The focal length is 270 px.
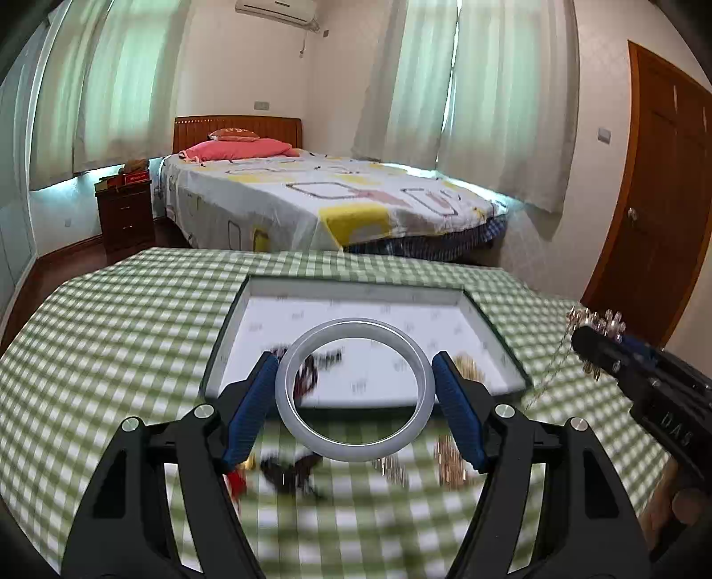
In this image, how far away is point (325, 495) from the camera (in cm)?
16.4

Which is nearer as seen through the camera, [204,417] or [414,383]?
[204,417]

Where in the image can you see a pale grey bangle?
[307, 426]

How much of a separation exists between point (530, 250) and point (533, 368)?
1.50 m

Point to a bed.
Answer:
[335, 196]

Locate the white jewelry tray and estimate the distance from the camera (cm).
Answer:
[356, 294], 40.0 cm

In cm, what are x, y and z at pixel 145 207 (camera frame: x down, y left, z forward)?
(-58.9, 154.0, 150.7)

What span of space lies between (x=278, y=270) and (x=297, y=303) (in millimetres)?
113

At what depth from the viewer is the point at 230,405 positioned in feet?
0.25

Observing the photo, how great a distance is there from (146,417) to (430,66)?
86.92 inches

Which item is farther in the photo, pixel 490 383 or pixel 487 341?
pixel 487 341

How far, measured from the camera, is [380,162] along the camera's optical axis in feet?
6.49

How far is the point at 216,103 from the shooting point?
182.8 centimetres

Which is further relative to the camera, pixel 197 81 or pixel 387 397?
pixel 197 81

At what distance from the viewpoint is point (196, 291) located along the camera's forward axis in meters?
0.37

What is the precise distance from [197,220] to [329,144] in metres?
1.77

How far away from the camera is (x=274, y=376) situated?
109mm

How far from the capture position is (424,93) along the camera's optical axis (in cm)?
153.1

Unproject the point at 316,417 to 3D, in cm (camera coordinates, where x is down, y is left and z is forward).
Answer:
(11.4, 3.5, 21.9)

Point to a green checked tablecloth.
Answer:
[112, 333]

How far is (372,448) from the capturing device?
0.09 m
